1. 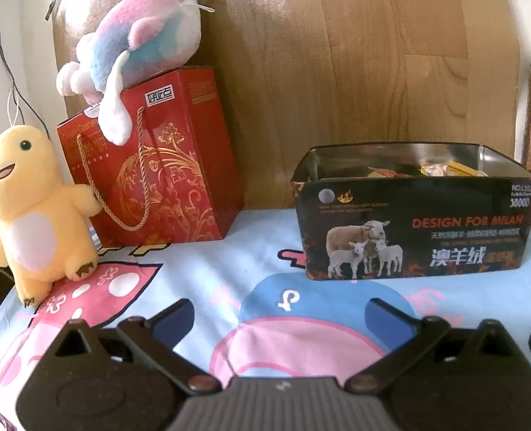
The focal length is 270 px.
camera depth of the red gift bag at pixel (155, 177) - 28.2 centimeters.
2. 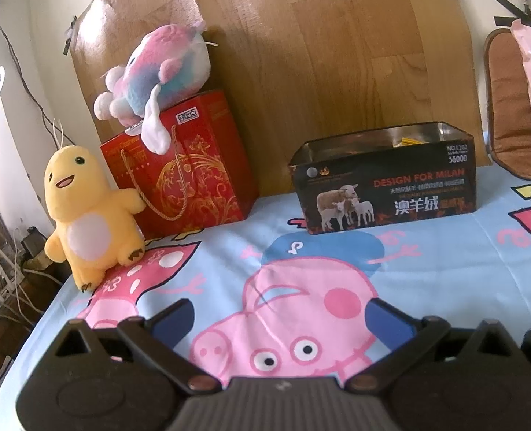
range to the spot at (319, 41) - 34.2 centimeters.
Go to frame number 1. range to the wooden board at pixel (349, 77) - 28.7 centimeters.
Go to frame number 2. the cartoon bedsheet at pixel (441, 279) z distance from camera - 17.8 centimeters.
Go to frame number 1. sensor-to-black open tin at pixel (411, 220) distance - 16.8 centimeters.
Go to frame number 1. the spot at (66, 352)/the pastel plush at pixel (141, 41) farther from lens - The pastel plush at pixel (141, 41).
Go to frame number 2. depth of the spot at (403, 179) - 24.3 centimeters.
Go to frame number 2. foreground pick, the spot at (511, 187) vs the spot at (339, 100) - The spot at (511, 187).
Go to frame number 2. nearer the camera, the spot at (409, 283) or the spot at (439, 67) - The spot at (409, 283).
